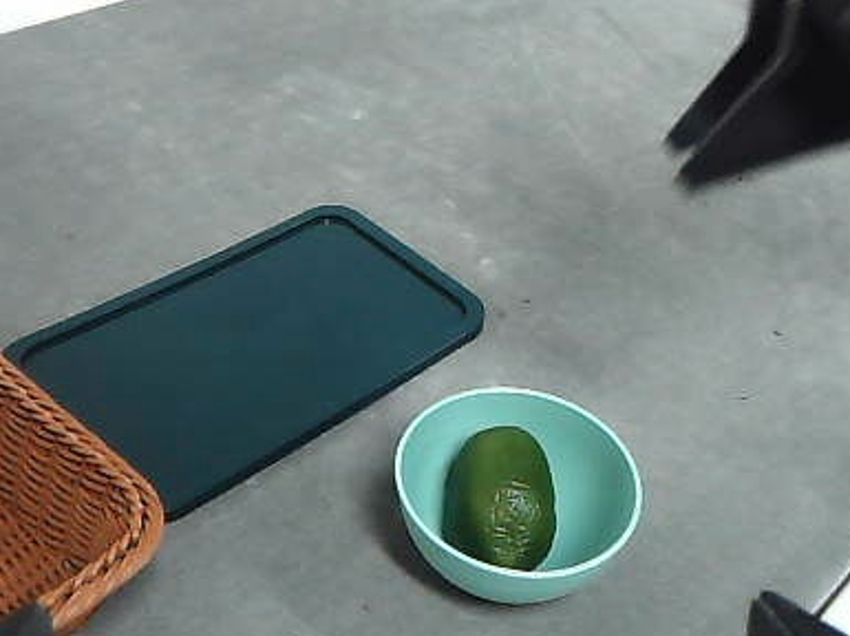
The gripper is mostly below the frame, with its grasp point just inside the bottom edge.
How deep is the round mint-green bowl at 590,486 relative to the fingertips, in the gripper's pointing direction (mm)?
about 360 millimetres
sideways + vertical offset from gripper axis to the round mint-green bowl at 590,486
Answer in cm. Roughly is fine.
right: 9 centimetres / down: 16 centimetres
